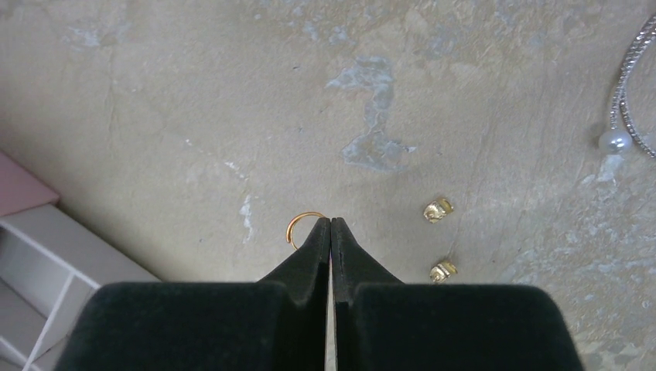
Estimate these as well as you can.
Estimate the real-world distance between pixel (x=531, y=199) and pixel (x=563, y=308). (Unit: inches) Answer in JSON. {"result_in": 2.5}
Pixel (x=354, y=217) is how far from the camera? (Unit: inches) Answer in JSON. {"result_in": 7.3}
For pixel (x=141, y=124) and pixel (x=497, y=110), which is farther from the camera? Answer in JSON. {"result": "pixel (x=141, y=124)"}
Distance of pixel (x=484, y=114) from the lens? (Unit: inches) Answer in JSON. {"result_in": 6.4}
how far pixel (x=305, y=114) from pixel (x=497, y=110)
(Unit: inches) Answer in JSON. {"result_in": 3.7}
For the log: distance between pixel (x=484, y=114) and pixel (x=141, y=124)? (Unit: inches) Answer in JSON. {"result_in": 7.3}
Along the viewing direction, how far away is pixel (x=563, y=308)? (Unit: inches) Answer in JSON. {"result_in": 7.0}
